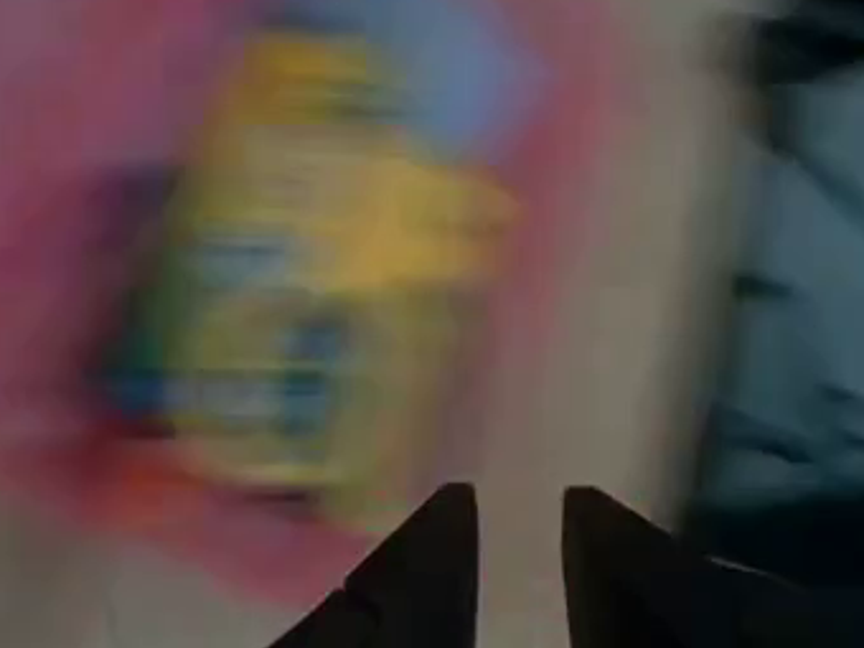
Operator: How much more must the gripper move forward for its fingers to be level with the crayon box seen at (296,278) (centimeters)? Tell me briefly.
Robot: 13.2 cm forward.
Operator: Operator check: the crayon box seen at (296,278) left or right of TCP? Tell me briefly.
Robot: Confirmed: left.
